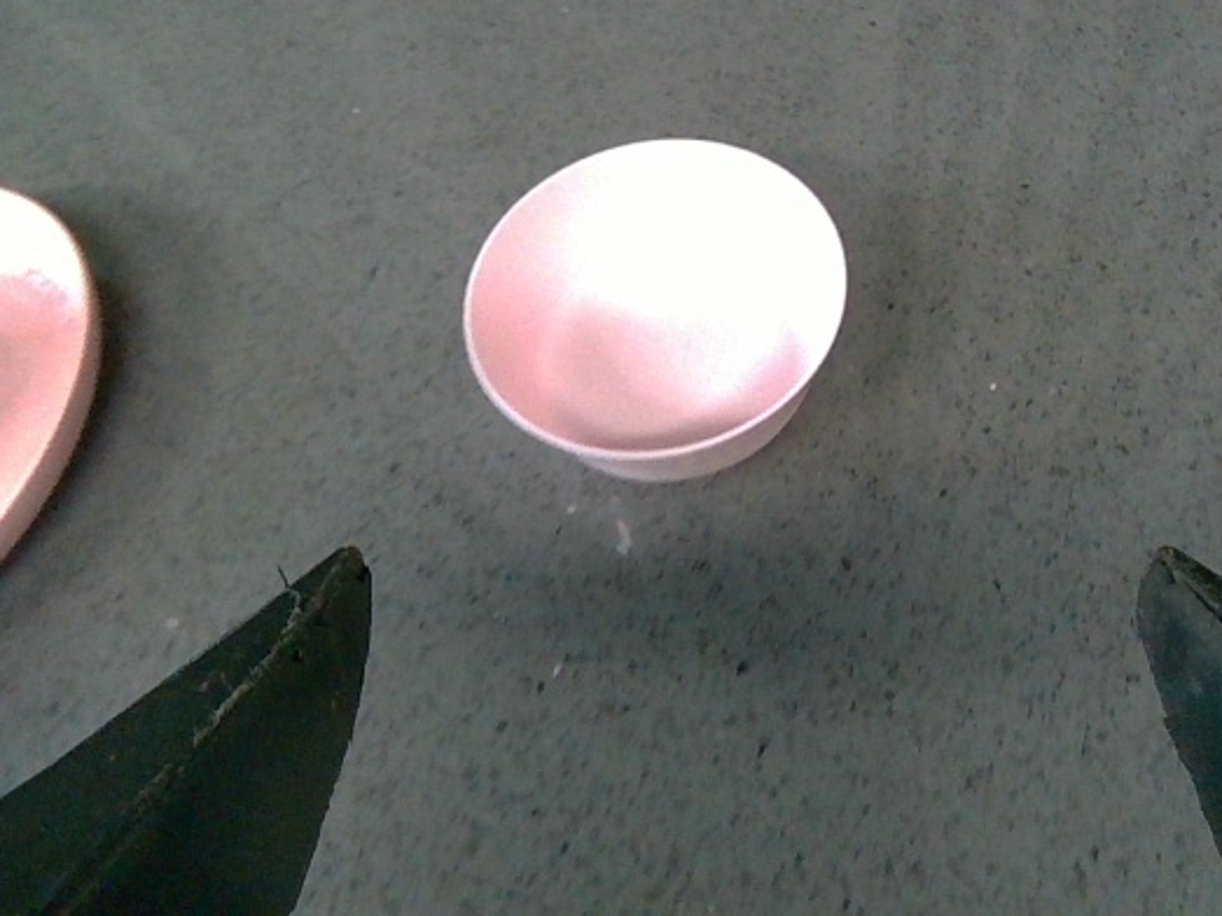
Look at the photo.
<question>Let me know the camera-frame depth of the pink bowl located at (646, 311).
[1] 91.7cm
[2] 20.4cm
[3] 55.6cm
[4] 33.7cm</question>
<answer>4</answer>
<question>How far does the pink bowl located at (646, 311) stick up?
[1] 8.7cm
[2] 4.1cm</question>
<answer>2</answer>
